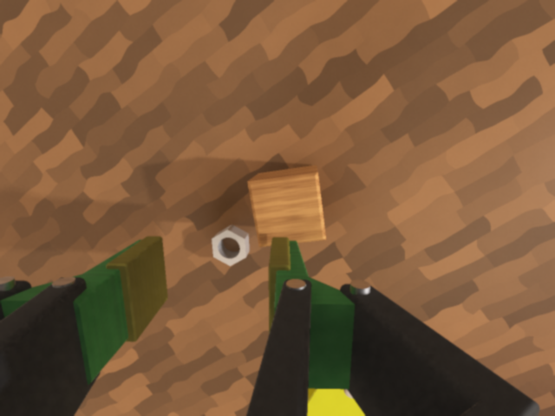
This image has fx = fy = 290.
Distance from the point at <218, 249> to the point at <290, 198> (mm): 51 mm
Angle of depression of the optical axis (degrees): 75°
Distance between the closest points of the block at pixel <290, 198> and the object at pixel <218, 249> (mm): 10 mm
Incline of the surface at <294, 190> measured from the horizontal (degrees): 0°
